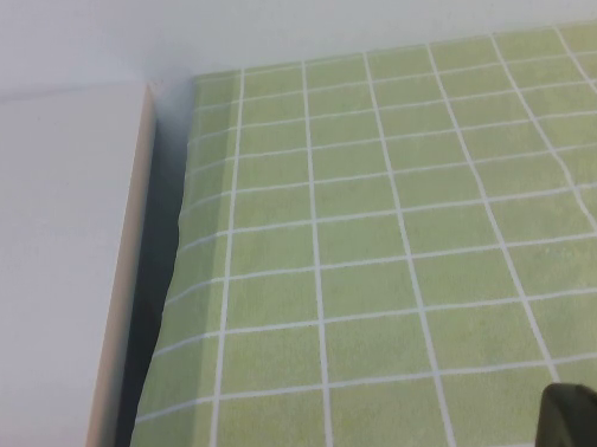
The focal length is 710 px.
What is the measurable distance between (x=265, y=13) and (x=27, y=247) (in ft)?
0.886

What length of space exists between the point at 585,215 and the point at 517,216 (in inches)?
1.45

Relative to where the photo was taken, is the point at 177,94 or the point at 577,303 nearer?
the point at 577,303

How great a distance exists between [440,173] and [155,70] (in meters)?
0.280

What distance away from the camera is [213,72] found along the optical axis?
2.022 ft

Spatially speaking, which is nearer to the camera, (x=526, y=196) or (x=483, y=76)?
(x=526, y=196)

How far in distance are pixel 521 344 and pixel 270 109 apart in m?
0.292

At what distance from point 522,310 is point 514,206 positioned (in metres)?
0.087

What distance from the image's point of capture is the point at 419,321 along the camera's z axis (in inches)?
13.89

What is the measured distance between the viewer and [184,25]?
0.590m

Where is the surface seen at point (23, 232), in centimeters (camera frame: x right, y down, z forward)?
(-17.6, 0.6, 46.3)

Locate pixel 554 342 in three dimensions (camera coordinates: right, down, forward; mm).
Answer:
(120, 56, 331)

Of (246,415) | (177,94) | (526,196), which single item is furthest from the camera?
(177,94)

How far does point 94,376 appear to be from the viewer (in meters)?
0.356

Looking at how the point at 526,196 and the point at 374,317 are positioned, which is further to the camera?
the point at 526,196

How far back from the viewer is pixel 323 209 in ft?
1.442

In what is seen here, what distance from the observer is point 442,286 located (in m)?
0.371

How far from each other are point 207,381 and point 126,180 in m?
0.205

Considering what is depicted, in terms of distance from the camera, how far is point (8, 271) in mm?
431

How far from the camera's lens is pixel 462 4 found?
0.590 metres

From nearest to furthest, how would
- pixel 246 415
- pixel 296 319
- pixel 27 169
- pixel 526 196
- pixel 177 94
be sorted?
pixel 246 415
pixel 296 319
pixel 526 196
pixel 27 169
pixel 177 94

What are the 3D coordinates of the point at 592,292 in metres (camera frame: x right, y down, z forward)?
(0.146, 0.035, 0.354)

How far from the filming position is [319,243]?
414 millimetres
